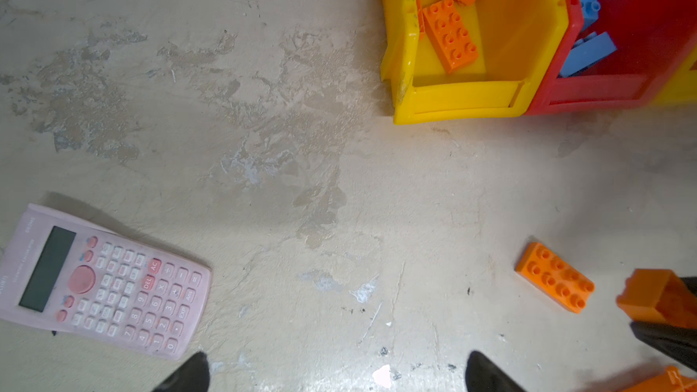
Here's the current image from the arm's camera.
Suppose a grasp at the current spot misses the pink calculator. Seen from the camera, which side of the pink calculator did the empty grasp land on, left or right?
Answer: Right
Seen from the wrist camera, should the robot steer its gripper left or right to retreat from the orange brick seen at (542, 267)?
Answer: Left
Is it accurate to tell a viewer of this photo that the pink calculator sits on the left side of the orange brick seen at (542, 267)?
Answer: Yes
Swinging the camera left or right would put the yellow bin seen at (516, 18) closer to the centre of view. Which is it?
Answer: Right
